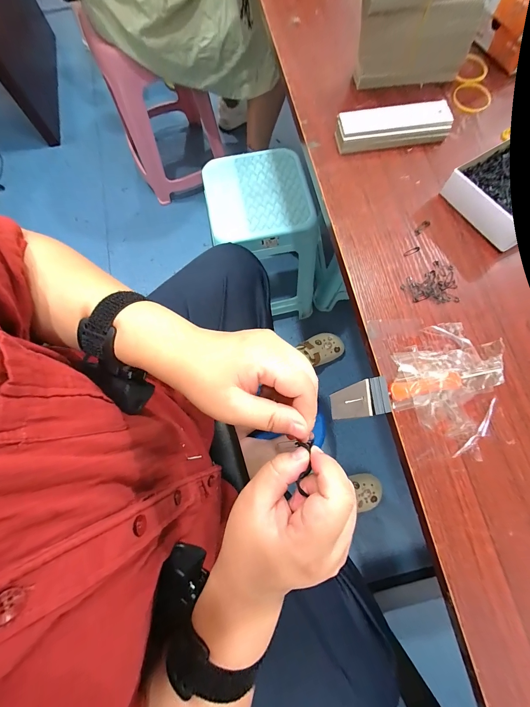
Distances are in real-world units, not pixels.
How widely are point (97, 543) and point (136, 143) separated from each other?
1.32 meters

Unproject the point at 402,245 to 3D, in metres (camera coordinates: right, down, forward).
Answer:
(0.146, -0.115, 0.297)

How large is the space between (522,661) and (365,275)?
12.91 inches

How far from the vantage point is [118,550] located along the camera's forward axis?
0.549 ft

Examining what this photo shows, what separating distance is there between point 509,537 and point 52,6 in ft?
9.35

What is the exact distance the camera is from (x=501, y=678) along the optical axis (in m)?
0.20

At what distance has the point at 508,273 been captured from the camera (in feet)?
0.95

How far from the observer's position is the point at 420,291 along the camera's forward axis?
0.923ft

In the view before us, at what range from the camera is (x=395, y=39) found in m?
0.32

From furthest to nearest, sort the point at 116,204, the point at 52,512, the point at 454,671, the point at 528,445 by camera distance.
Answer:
the point at 116,204
the point at 454,671
the point at 528,445
the point at 52,512

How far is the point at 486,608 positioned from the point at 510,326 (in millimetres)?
239

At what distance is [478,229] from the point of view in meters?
0.30

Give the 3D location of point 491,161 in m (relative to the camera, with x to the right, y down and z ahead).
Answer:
(0.251, -0.212, 0.310)

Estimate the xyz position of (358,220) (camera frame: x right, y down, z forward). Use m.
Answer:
(0.104, -0.147, 0.310)

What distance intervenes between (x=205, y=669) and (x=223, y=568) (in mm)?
71

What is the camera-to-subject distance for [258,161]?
2.237 feet

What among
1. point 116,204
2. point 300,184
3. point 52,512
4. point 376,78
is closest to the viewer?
point 52,512

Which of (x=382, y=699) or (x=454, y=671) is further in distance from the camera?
(x=454, y=671)

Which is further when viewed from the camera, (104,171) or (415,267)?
(104,171)

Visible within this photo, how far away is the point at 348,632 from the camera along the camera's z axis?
1.072ft

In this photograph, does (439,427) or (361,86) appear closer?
(439,427)

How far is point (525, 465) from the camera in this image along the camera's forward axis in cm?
24.0

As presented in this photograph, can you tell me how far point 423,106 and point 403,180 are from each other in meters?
0.08
